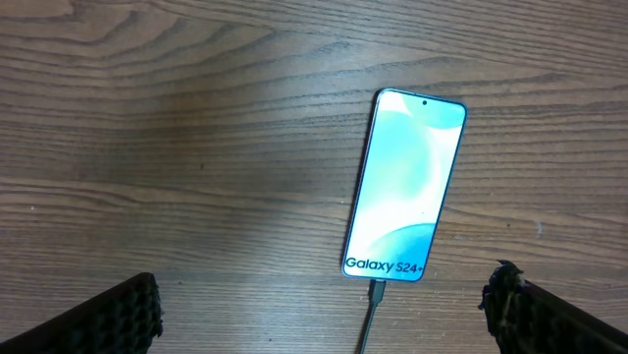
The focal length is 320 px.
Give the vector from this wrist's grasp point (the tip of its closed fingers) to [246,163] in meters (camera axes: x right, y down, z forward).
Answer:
(-0.052, -0.045, 0.151)

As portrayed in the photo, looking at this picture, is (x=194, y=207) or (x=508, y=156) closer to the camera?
(x=194, y=207)

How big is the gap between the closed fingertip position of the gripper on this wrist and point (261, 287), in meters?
0.194

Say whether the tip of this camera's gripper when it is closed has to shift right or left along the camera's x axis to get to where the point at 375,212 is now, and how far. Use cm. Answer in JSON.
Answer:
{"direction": "right", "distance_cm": 5.0}

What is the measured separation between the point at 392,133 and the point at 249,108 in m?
0.110

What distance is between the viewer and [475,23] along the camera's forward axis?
24.3 centimetres

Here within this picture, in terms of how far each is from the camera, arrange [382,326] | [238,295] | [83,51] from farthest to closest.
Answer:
[382,326] → [238,295] → [83,51]

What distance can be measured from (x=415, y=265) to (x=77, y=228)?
0.901 ft

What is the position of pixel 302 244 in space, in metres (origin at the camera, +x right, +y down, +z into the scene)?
(-0.010, 0.056, 0.269)

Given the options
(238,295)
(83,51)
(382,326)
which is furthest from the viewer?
(382,326)

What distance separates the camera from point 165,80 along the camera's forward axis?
0.737 feet

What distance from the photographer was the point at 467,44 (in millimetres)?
247

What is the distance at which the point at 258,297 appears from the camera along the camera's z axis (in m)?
0.276

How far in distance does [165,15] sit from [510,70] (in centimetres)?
26.5

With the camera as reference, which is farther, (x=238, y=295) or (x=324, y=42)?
(x=238, y=295)

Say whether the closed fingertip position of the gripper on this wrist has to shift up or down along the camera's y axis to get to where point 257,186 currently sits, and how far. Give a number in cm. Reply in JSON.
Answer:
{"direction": "up", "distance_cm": 2.7}

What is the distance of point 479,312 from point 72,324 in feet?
1.122

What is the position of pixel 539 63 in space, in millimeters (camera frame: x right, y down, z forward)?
(183, -93, 258)

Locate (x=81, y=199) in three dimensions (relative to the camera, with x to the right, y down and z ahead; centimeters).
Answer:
(-17.5, 1.6, 23.7)

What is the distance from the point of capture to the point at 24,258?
0.242m

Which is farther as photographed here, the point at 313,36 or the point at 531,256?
the point at 531,256

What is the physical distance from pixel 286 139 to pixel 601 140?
0.282m

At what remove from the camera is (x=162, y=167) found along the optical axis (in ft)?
0.783

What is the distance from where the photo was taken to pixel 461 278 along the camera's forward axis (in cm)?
29.9

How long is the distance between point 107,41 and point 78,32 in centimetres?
1.8

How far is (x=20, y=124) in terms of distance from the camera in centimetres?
21.9

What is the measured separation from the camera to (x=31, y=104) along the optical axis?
0.714 feet
